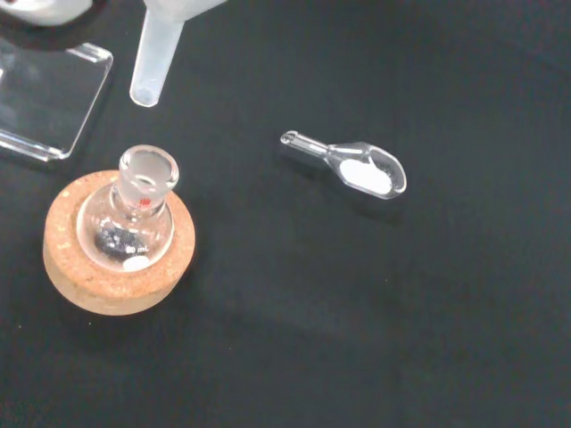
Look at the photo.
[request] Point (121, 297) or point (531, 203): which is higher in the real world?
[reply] point (121, 297)
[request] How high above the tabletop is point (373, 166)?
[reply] about 1.5 cm
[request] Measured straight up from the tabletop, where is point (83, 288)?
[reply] about 2.7 cm
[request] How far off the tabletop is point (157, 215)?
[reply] about 5.7 cm
